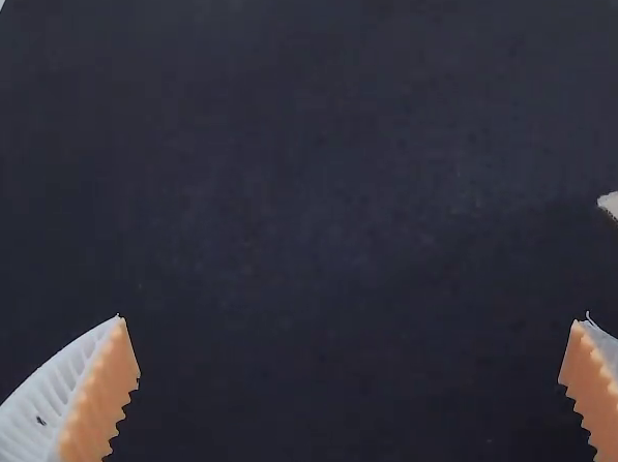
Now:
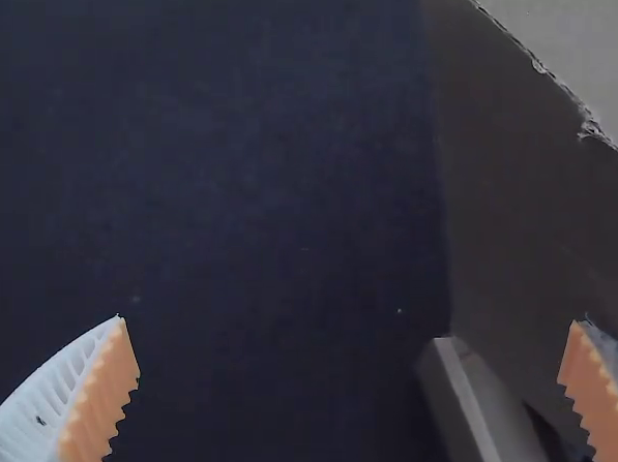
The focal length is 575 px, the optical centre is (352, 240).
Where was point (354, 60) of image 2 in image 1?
[554, 223]
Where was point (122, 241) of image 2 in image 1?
[283, 403]
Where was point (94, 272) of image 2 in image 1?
[245, 431]
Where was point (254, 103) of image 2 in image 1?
[446, 263]
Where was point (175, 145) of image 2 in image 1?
[352, 299]
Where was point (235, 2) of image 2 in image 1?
[422, 122]
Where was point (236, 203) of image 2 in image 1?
[420, 382]
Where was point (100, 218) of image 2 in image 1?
[256, 370]
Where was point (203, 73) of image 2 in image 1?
[386, 212]
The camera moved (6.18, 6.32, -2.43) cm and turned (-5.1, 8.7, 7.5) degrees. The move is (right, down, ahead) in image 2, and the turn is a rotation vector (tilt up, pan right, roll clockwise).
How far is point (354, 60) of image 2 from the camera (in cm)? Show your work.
Match in image 1: (554, 223)
Lens distortion: too large to triangulate
Estimated depth ≈ 34.1 cm
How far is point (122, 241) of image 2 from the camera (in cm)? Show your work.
Match in image 1: (283, 403)
Lens distortion: too large to triangulate
Estimated depth ≈ 29.7 cm
